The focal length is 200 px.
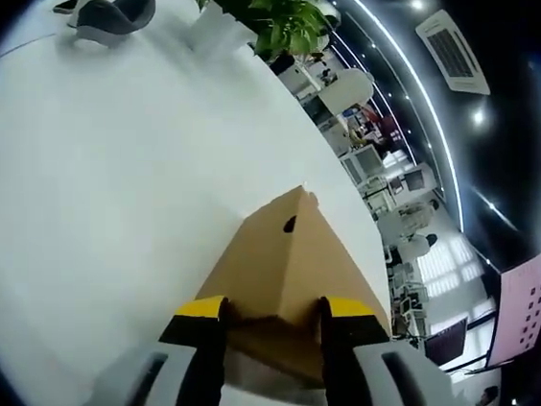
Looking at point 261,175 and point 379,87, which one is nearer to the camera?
point 261,175

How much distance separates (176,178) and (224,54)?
384mm

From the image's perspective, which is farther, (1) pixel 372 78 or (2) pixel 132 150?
(1) pixel 372 78

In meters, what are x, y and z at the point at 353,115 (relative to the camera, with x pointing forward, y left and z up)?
(5.222, -2.428, 2.581)

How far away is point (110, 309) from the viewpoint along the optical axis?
3.94 inches

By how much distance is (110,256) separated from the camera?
0.392 feet

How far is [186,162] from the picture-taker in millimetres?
227

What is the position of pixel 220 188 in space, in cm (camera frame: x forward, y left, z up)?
(25.3, 6.4, 1.9)

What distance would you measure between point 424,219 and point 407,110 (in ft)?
12.213

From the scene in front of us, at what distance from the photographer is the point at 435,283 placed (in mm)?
3274

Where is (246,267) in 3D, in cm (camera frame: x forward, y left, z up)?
(14.3, 1.8, -4.7)

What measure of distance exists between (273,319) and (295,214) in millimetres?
94

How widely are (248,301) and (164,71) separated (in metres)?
0.361

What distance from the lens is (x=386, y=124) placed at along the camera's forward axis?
9.016 ft

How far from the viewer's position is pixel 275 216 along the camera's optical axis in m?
0.191

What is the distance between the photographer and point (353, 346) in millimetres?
61

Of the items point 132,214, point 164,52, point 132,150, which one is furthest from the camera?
point 164,52

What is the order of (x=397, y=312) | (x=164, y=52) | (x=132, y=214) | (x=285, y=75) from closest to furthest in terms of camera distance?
(x=132, y=214) → (x=164, y=52) → (x=285, y=75) → (x=397, y=312)

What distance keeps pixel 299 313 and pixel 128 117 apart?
25.5 centimetres

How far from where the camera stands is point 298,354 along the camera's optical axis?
0.099m

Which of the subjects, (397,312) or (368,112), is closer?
(397,312)

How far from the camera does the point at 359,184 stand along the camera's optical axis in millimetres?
2644

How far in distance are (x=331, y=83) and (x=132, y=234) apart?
2.644 m
